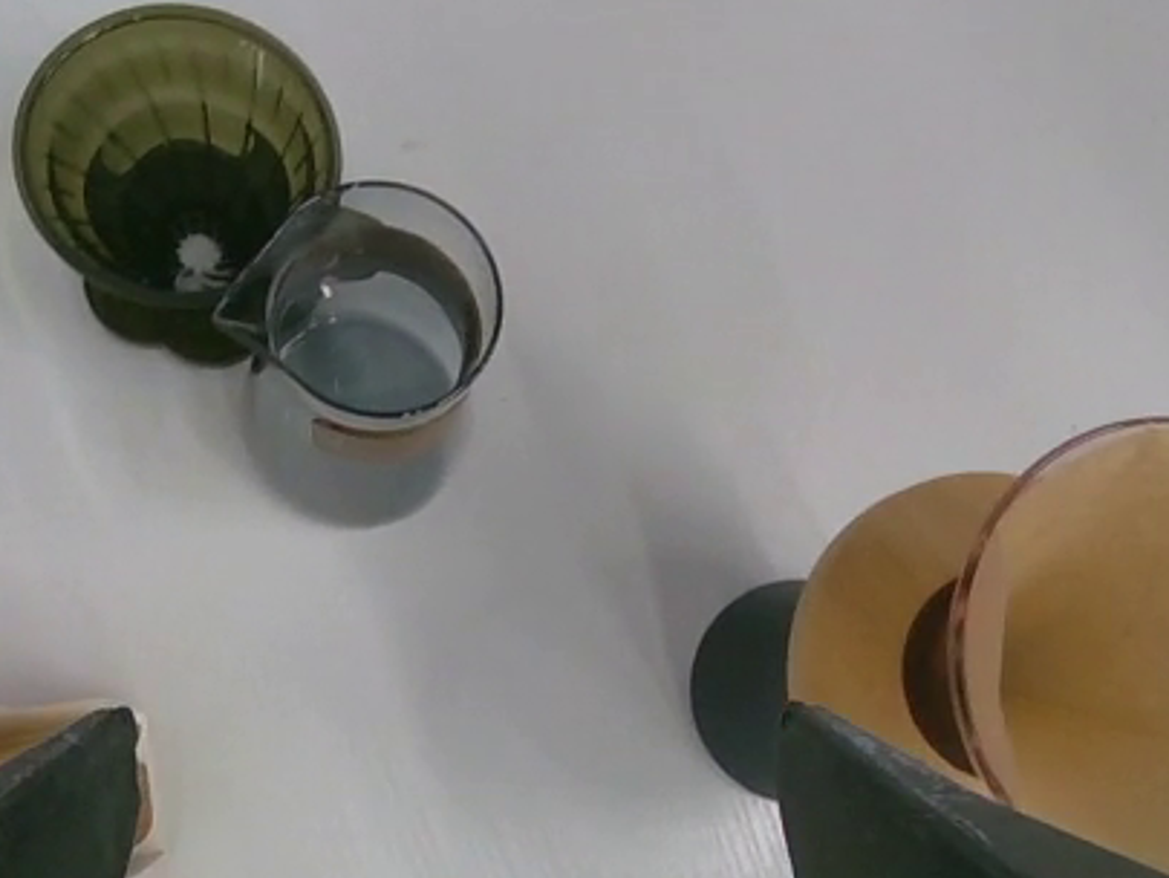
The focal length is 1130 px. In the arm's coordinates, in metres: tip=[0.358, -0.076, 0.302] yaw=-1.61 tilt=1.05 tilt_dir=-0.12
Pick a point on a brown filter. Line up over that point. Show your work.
Brown filter: pixel (1167, 607)
Spot straight below the gripper: (364, 764)
Error right in the picture ≈ 0.201 m
Error up in the picture ≈ 0.036 m
Picture right, in the arm's axes = (cos(yaw), sin(yaw)) = (cos(-1.61), sin(-1.61)) = (-0.039, -0.999)
Picture up, in the arm's axes = (-sin(yaw), cos(yaw)) = (0.999, -0.039)
Move = error right · picture right + error up · picture up = 0.201 · (-0.039, -0.999) + 0.036 · (0.999, -0.039) = (0.028, -0.202) m
Target = tip + move = (0.358, -0.076) + (0.028, -0.202) = (0.386, -0.278) m
Distance to move = √(0.028² + (-0.202)²) = 0.204 m
Already lined up (within 0.02 m)? 0.204 ≥ 0.02, so no
